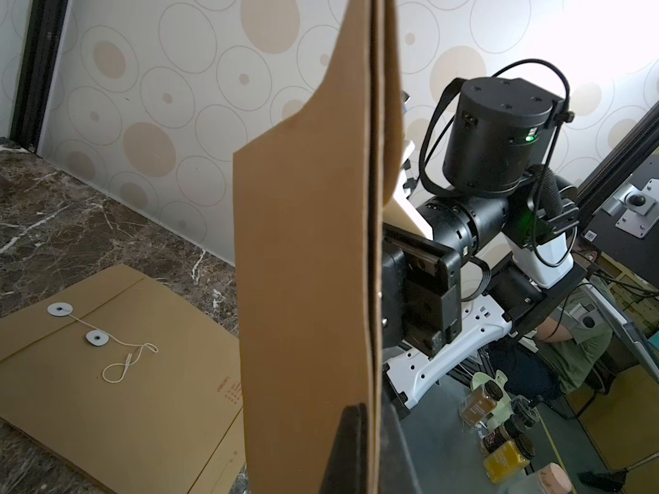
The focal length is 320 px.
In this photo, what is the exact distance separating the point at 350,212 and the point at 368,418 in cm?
4.6

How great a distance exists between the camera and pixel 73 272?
1.737ft

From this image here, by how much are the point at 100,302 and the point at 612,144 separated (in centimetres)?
94.1

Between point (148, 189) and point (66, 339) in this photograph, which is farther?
point (148, 189)

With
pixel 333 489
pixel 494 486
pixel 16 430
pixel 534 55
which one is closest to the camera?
pixel 333 489

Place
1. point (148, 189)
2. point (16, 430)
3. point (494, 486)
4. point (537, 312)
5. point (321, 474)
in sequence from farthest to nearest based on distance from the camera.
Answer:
point (148, 189), point (494, 486), point (537, 312), point (16, 430), point (321, 474)

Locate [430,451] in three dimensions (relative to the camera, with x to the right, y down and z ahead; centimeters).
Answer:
(20.1, 37.4, 61.2)

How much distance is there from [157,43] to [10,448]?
602 mm

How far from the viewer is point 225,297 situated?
0.644m

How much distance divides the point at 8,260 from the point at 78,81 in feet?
1.204

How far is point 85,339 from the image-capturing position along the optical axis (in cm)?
46.2

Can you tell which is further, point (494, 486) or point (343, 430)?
point (494, 486)

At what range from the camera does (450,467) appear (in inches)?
23.88

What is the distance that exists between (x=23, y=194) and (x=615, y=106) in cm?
106.5

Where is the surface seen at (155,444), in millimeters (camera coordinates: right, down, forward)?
(-203, 219, 412)

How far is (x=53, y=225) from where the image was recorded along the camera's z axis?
1.884 ft

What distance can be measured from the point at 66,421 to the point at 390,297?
0.401 metres

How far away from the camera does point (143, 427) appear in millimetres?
419

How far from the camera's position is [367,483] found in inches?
2.60

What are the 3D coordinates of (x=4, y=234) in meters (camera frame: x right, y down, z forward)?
(-0.465, -0.019, 0.521)

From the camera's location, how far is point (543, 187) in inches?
8.76

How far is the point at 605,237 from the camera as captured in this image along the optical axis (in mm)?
661

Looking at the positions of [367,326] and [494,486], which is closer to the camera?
[367,326]
